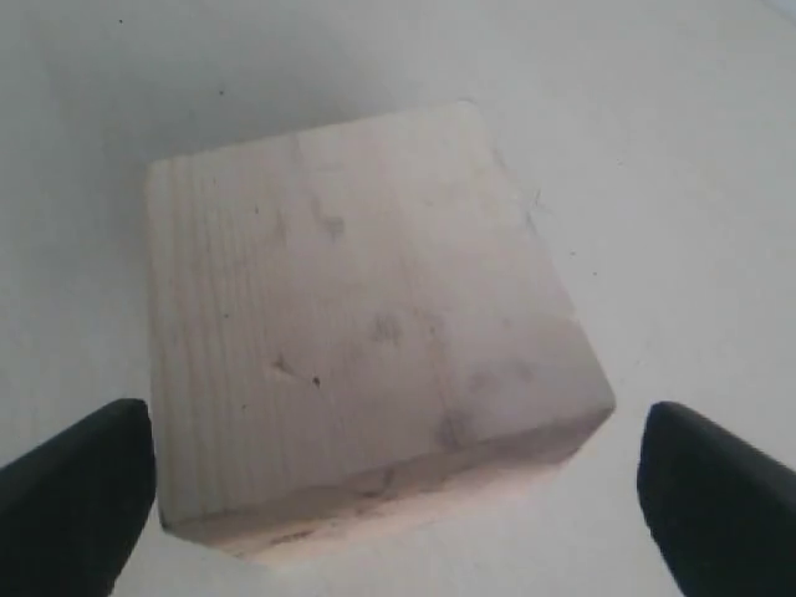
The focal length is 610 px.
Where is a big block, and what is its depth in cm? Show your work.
Position in the image: (362, 312)
Edge pixels: (151, 377), (565, 290)
Span in the image = sqrt((565 - 151)^2 + (377 - 290)^2) = 423 px
Physical span ≈ 8.0 cm
Depth = focal length * physical span / span in the image = 610 * 8.0 / 423 = 11.5 cm
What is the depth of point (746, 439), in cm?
17.7
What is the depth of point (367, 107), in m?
0.245
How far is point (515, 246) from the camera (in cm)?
12.3
